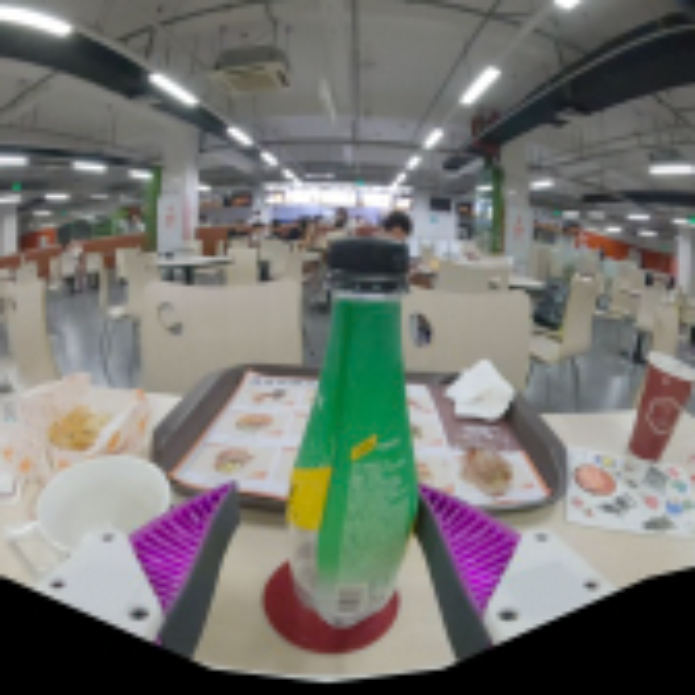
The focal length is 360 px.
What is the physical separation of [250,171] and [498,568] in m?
8.121

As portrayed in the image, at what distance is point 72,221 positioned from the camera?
570.8 cm

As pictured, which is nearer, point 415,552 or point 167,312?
point 415,552

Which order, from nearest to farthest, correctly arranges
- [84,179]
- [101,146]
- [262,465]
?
[262,465], [101,146], [84,179]

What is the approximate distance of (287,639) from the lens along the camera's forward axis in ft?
0.517

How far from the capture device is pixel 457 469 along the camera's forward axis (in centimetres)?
32.8

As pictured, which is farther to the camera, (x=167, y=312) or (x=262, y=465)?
(x=167, y=312)

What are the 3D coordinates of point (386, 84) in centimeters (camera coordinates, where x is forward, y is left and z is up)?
(421.1, -62.7, 383.2)

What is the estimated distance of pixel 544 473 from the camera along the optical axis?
310 millimetres

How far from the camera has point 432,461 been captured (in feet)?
1.114

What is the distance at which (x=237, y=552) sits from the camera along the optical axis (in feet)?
0.743

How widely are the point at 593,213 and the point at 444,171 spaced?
11.586ft

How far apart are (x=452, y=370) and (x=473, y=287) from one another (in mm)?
1175

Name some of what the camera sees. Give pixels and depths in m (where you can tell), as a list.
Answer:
- red coaster [324, 639]: 0.159 m
- red cup [659, 411]
- printed paper [635, 494]
- pale bowl [101, 498]: 0.176 m
- worktop [237, 606]: 0.180 m
- tray [254, 432]: 0.380 m

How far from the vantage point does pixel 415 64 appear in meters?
3.521

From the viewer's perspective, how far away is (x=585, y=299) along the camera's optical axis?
5.261ft

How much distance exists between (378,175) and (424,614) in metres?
7.882

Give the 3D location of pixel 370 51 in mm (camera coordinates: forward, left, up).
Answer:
(3303, -341, 3653)
